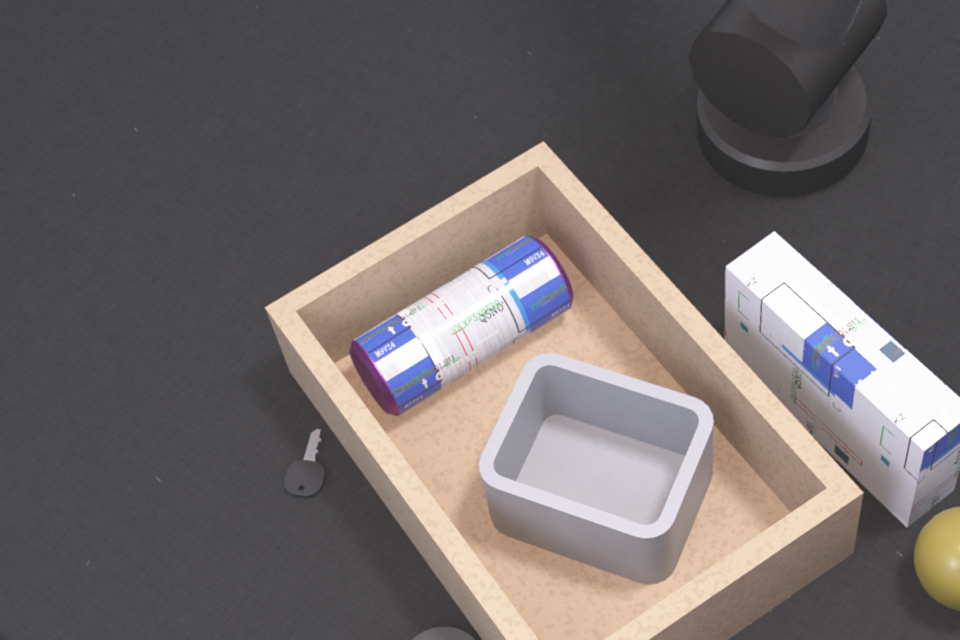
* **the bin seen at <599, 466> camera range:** 1030mm
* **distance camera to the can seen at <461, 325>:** 1038mm
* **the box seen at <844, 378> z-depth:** 946mm
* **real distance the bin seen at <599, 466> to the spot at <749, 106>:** 241mm
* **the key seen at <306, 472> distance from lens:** 1052mm
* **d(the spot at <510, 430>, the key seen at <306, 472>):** 141mm
